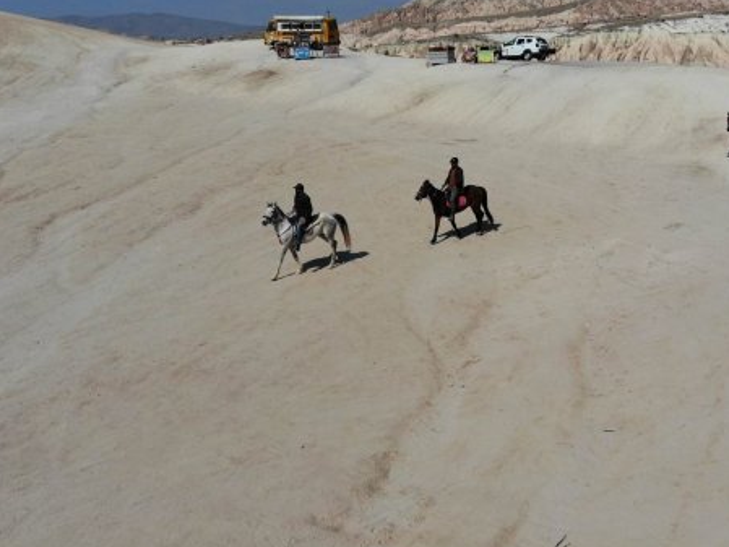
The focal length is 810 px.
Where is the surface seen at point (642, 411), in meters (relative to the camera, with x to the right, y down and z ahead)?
(3.63, 1.80, 10.48)

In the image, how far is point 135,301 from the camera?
17.7 m

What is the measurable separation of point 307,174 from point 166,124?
45.5ft

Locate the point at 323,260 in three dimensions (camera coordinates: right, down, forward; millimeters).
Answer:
(-931, -307, 19049)

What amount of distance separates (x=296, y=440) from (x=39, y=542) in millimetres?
3242

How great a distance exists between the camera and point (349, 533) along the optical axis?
8.97 m

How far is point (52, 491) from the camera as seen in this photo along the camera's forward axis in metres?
10.6

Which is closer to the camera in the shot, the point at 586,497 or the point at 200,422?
the point at 586,497

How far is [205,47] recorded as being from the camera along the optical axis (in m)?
69.0

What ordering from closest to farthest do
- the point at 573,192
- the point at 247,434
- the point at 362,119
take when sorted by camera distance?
1. the point at 247,434
2. the point at 573,192
3. the point at 362,119

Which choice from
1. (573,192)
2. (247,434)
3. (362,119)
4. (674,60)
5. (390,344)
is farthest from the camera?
(674,60)

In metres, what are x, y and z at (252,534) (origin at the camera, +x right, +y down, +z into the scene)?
(-1.23, 2.88, 9.16)

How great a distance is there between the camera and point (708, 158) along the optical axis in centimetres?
2434

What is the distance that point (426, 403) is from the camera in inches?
457

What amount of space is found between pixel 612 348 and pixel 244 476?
5874 millimetres

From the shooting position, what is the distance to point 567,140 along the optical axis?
94.0ft

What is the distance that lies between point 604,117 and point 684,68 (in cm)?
858

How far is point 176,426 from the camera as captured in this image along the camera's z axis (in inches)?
467

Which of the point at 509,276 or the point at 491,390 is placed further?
the point at 509,276

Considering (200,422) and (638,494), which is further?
(200,422)

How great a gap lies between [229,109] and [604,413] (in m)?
33.6

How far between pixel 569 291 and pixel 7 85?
41882 mm

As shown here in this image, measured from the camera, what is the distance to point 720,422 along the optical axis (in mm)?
9938
